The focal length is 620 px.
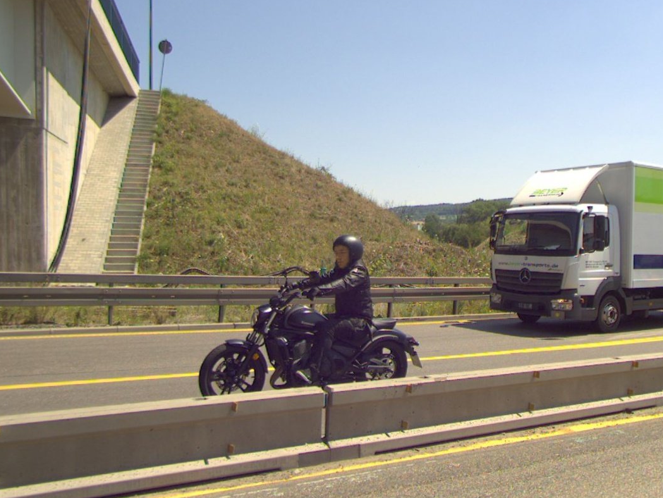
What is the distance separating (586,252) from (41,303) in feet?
33.2

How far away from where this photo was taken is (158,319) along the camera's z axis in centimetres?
1156

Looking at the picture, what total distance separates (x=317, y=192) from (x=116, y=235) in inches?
311

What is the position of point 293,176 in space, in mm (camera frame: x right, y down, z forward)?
(-1386, -2615, 23840)

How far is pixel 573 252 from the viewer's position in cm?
1207

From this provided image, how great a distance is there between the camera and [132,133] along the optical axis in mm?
23221

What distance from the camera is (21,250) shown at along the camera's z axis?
1545cm

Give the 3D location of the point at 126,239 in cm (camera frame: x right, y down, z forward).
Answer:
(-575, -25, 1803)

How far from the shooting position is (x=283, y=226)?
20.7 metres

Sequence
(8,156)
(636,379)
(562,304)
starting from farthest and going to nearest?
(8,156) → (562,304) → (636,379)

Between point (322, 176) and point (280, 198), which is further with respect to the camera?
point (322, 176)

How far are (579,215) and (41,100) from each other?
1308 cm

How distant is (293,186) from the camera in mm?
23132

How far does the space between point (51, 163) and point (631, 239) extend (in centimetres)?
1428

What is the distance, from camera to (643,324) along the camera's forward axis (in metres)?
12.9

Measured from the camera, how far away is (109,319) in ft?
38.0

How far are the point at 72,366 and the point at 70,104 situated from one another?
45.4 feet

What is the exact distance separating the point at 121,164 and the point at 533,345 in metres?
16.0

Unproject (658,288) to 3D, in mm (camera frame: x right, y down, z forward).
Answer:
(8038, 928, 14709)

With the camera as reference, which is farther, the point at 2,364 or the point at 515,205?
the point at 515,205

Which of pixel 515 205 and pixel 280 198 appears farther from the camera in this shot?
pixel 280 198

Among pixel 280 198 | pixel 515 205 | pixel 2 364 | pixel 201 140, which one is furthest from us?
pixel 201 140

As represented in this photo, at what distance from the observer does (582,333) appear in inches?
442
